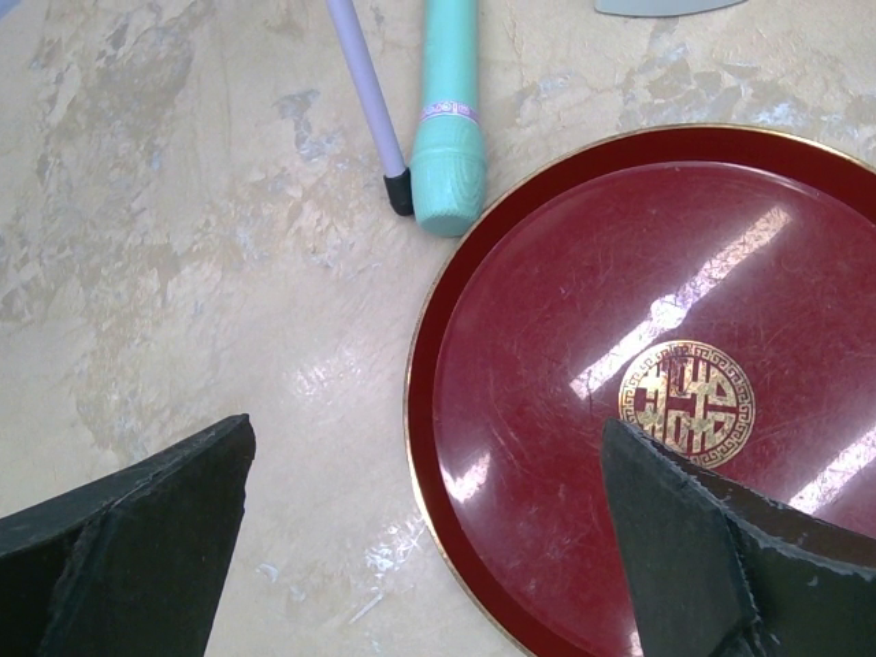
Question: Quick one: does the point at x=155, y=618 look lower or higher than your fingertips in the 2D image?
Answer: lower

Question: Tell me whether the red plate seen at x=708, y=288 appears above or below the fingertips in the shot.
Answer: above

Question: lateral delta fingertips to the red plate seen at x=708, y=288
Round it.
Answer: right by 15 cm

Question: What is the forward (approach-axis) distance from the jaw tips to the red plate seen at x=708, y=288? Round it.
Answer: 15 cm

